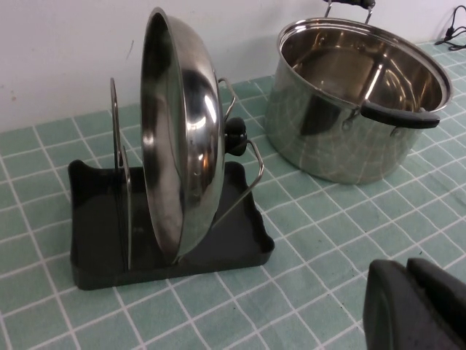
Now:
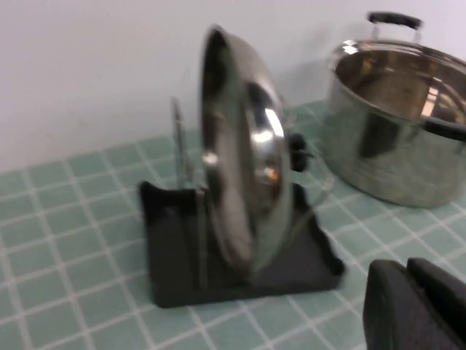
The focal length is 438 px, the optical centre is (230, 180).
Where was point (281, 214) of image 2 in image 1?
[212, 201]
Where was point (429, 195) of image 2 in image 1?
[361, 173]
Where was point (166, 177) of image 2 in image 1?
[103, 155]
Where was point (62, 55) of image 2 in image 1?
out of view
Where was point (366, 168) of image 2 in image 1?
[303, 145]
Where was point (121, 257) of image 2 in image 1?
[50, 238]
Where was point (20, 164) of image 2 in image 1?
out of view
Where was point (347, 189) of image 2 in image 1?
[286, 167]
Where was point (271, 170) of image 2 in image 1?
[205, 157]
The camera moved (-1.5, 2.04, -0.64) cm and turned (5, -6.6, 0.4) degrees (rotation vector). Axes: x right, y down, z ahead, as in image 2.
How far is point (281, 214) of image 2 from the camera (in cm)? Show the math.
Match in image 1: (212, 201)
Lens distortion: small
Without the rotation = (212, 201) rotated by (-5, 6.6, -0.4) degrees = (263, 240)
Parallax in y = 240 - 214 = 26 px
Pixels from centre = 240 - 180 = 60 px
Depth = (focal length × move down - pixels from centre × move ahead) / parallax = (438 × 2.04 - 60 × (-0.64)) / 26 = (893.52 - (-38.4)) / 26 = 931.92 / 26 = 35.8 cm
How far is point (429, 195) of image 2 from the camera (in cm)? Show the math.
Match in image 1: (361, 173)
Lens distortion: small
Without the rotation = (361, 173) rotated by (-5, 6.6, -0.4) degrees = (419, 211)
Parallax in y = 211 - 195 = 16 px
Pixels from centre = 211 - 180 = 31 px
Depth = (focal length × move down - pixels from centre × move ahead) / parallax = (438 × 2.04 - 31 × (-0.64)) / 16 = (893.52 - (-19.84)) / 16 = 913.36 / 16 = 57.1 cm
